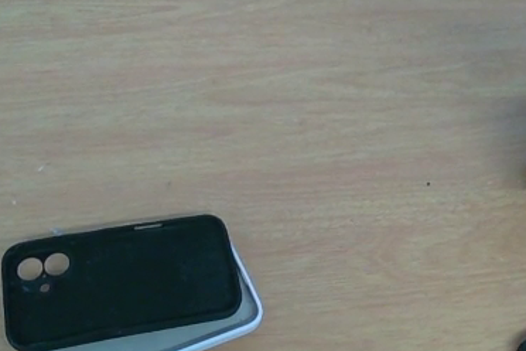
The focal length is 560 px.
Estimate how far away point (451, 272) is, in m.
0.41
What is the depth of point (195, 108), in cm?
47.1
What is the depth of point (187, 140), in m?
0.45
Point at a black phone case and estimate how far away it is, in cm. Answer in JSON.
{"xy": [137, 279], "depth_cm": 37.1}
